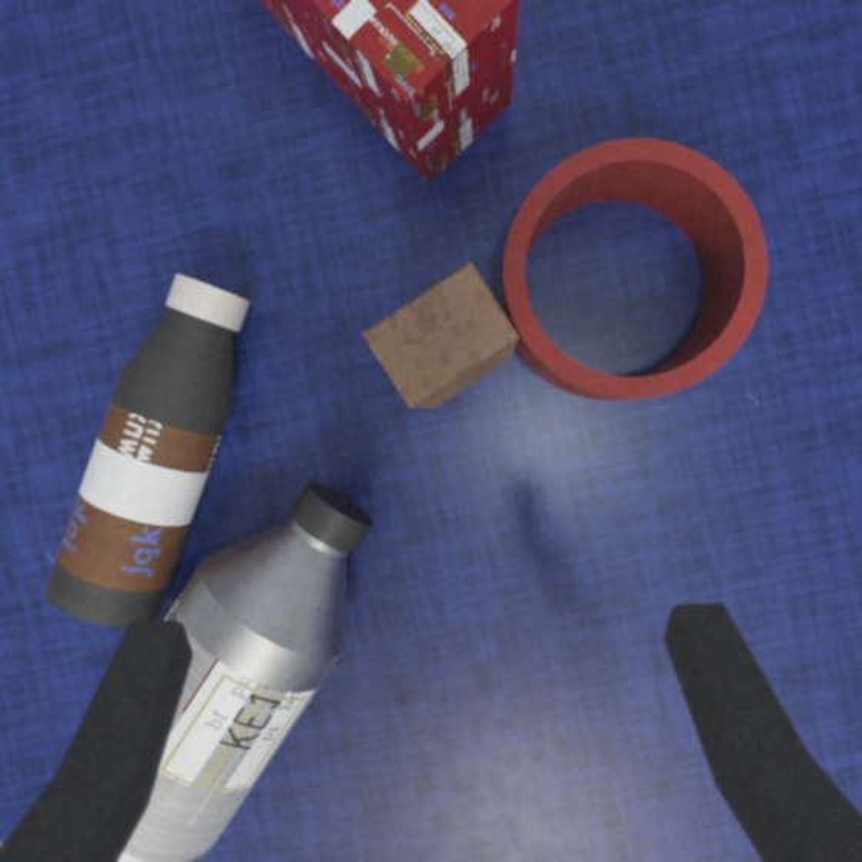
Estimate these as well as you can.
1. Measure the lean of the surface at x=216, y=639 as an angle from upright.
77°.
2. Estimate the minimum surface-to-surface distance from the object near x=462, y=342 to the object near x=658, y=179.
0.5 centimetres.
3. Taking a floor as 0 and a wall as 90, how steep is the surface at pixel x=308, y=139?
0°.
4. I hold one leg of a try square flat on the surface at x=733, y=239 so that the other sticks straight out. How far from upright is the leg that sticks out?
89°.
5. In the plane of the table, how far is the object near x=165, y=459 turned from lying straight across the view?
69°.
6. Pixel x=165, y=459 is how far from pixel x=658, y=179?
21.3 centimetres.
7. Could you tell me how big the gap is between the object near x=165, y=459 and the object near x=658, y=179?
10.2 centimetres.
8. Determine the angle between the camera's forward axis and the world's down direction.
5°.
